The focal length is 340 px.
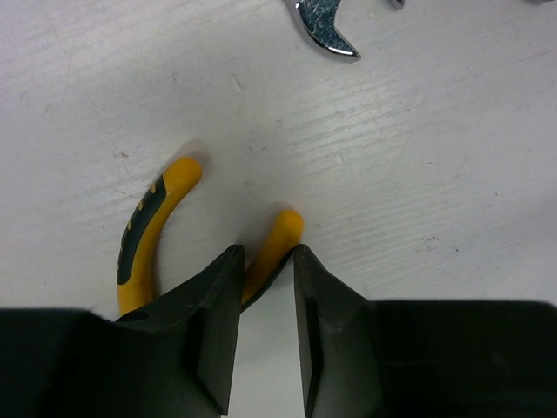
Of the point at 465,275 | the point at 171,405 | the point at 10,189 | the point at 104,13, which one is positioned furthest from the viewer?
the point at 465,275

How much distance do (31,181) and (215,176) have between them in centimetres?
6.8

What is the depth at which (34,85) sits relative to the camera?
0.112m

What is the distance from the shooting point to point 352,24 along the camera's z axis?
0.115 meters

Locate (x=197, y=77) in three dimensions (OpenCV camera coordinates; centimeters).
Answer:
(-2.9, -4.7, 11.7)

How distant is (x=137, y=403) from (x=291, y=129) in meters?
0.102

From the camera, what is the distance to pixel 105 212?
0.440ft

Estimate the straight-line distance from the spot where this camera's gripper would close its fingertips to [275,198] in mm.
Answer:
25

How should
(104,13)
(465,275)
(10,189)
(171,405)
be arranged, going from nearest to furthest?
(171,405), (104,13), (10,189), (465,275)

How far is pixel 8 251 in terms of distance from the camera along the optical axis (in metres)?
0.136

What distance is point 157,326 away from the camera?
0.062 meters

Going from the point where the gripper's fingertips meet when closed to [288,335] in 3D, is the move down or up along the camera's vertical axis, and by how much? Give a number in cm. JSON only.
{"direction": "down", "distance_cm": 4.7}

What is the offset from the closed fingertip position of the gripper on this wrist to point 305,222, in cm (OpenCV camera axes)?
(1.7, -1.3, -0.3)

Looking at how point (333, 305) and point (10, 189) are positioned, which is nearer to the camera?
point (333, 305)

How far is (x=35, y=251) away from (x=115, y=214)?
0.124 feet

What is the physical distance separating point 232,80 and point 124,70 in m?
0.036

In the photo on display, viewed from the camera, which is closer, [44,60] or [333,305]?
[333,305]

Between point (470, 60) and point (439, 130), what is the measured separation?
0.027 metres

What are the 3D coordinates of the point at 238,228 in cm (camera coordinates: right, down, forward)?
(-1.8, 0.6, 14.4)

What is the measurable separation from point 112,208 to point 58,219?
22mm

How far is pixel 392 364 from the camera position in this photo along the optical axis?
31 mm

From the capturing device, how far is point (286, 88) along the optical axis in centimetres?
12.2

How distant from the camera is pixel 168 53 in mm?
112

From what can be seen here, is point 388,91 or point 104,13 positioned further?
point 388,91

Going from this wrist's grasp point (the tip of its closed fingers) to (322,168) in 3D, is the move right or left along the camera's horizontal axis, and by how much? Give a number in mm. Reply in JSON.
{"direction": "right", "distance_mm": 23}

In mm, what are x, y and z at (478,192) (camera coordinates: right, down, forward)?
(88, -10, 150)

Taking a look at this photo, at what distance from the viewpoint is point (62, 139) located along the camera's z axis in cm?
12.0
